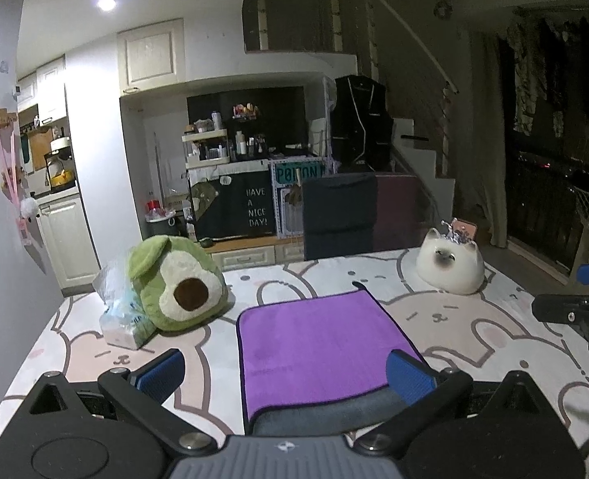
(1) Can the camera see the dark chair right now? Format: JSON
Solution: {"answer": true}
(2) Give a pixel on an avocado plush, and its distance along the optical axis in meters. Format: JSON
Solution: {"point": [176, 285], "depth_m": 0.54}
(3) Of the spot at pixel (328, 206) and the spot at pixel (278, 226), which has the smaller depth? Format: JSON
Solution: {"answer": "spot at pixel (328, 206)"}
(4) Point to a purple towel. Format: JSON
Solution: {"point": [319, 346]}
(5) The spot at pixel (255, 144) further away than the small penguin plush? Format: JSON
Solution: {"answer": null}
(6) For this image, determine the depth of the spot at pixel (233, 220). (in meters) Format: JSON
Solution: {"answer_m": 2.31}
